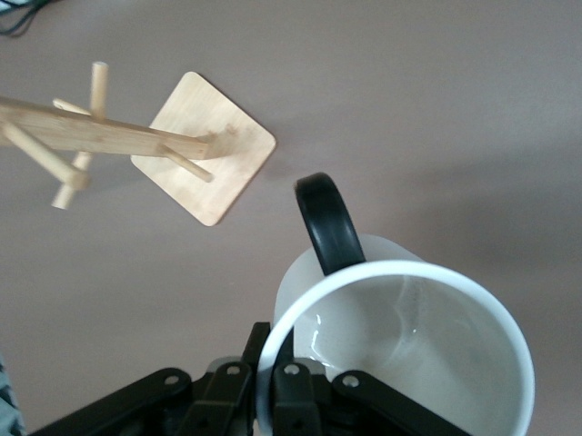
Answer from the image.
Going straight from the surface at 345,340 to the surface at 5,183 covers 0.630m.
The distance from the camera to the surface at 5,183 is 0.563m.
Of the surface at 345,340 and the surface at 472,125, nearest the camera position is the surface at 345,340.
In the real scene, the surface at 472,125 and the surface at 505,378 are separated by 0.389m, point to point.
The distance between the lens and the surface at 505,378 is 0.127m.
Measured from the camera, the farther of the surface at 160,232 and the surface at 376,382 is the surface at 160,232.
